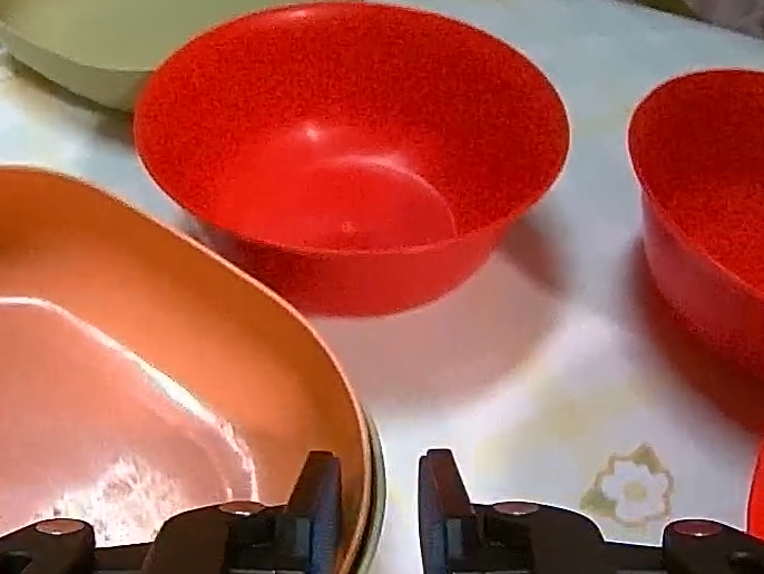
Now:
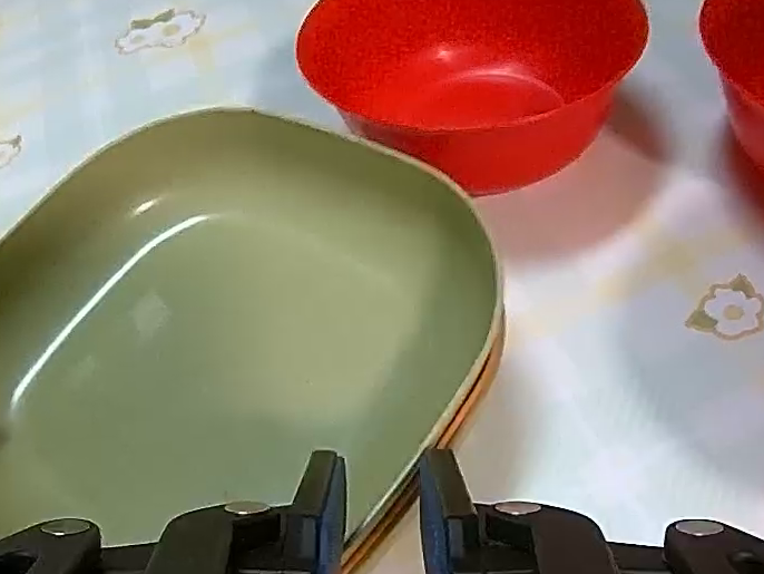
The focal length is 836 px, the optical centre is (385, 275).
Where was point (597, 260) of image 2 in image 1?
[479, 414]
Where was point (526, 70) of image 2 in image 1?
[410, 165]
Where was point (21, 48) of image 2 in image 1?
out of view
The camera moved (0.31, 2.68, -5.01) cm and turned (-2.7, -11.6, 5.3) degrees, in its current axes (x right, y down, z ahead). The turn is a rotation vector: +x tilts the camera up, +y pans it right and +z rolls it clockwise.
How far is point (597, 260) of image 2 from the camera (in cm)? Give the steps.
In image 1: (479, 414)
Lens distortion: small
Without the rotation = (479, 414) rotated by (2.7, 11.6, -5.3) degrees = (667, 362)
Parallax in y = 362 − 260 = 102 px
Pixels from centre = 362 − 275 = 87 px
Depth = (focal length × move down − pixels from centre × move ahead) / parallax = (836 × 2.68 − 87 × (-5.01)) / 102 = (2240.48 − (-435.87)) / 102 = 2676.35 / 102 = 26.2 cm
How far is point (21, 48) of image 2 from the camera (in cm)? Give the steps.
In image 1: out of view, so can't triangulate
Estimated depth ≈ 42.5 cm
